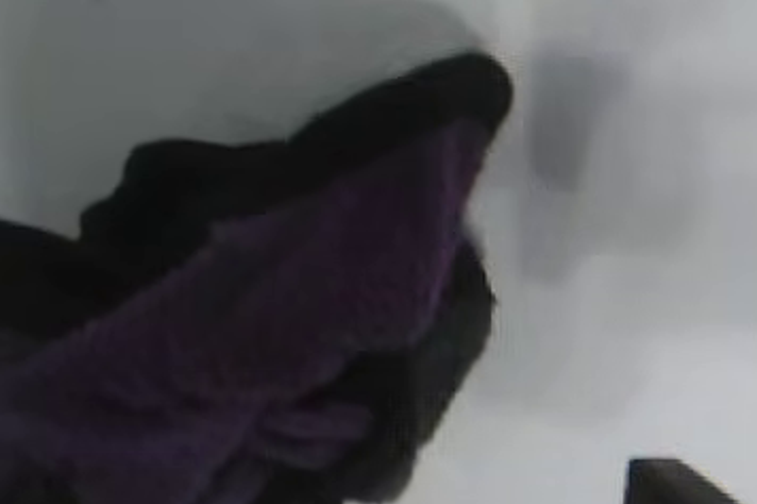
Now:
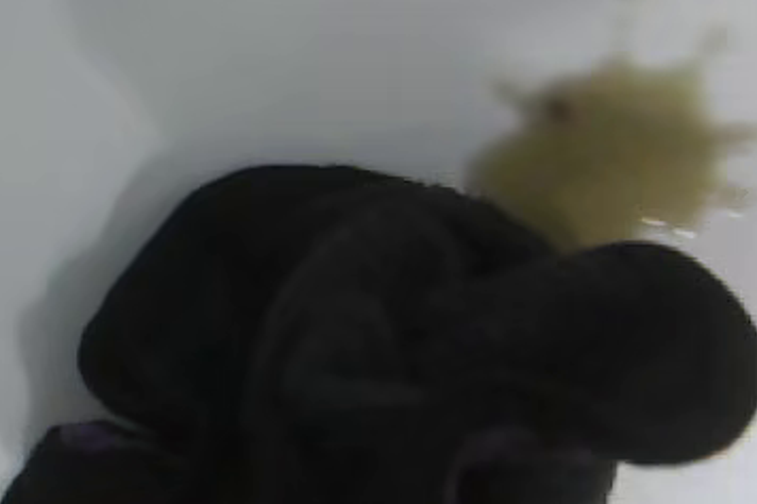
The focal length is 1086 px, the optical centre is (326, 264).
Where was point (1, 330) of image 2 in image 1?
out of view
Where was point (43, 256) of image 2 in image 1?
out of view
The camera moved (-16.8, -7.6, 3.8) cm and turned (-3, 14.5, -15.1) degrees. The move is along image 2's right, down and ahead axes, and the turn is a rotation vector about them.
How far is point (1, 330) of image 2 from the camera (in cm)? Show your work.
Match in image 1: out of view, so can't triangulate
Depth ≈ 15.7 cm
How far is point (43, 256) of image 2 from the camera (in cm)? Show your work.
Match in image 1: out of view, so can't triangulate
Depth ≈ 15.3 cm
